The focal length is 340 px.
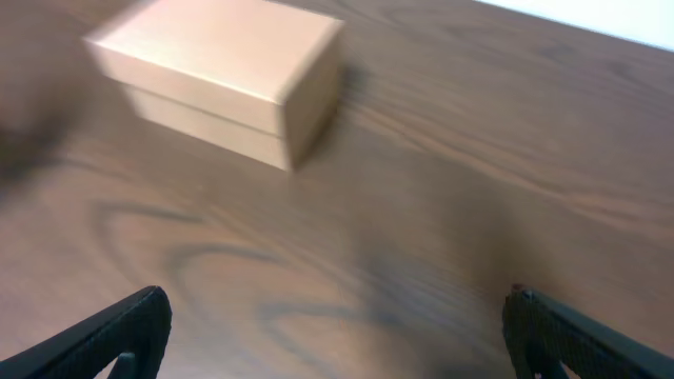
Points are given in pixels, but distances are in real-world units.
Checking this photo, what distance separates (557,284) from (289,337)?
23.5 centimetres

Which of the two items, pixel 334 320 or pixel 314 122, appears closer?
pixel 334 320

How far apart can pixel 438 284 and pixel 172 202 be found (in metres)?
0.26

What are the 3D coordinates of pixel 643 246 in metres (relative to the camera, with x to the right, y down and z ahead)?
(0.290, 0.055, 0.317)

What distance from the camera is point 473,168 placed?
0.36 meters

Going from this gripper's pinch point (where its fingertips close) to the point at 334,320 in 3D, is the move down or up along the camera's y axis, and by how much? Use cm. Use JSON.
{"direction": "down", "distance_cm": 7.3}

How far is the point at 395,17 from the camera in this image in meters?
0.52

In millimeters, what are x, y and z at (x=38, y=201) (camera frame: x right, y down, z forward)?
(-290, 14, 332)

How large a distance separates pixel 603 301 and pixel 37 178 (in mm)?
548

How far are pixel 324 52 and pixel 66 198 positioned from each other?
0.952 ft

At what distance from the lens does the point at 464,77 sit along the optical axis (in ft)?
1.46

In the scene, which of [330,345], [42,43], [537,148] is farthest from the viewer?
[42,43]

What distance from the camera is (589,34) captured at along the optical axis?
504 millimetres

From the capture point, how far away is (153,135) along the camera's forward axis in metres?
0.38

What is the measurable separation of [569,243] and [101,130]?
19.74 inches

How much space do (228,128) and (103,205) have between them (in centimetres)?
14.3

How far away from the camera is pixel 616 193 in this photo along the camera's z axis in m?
0.35

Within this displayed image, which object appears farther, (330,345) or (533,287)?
(533,287)

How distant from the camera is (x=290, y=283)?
0.29 m

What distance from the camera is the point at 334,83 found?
0.36 metres

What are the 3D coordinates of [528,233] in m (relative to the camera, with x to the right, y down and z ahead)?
(0.184, 0.043, 0.323)

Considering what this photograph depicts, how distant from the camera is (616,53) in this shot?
47.9 cm

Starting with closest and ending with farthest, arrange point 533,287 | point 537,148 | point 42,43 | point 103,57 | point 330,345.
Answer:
1. point 330,345
2. point 533,287
3. point 103,57
4. point 537,148
5. point 42,43

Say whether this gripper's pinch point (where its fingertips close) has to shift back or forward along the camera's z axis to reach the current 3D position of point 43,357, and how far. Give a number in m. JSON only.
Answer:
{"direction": "back", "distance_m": 0.036}

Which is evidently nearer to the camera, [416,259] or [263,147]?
[416,259]

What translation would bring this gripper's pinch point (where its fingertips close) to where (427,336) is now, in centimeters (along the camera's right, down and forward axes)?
(7.4, 8.4, 17.7)

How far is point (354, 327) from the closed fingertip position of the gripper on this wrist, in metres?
0.20
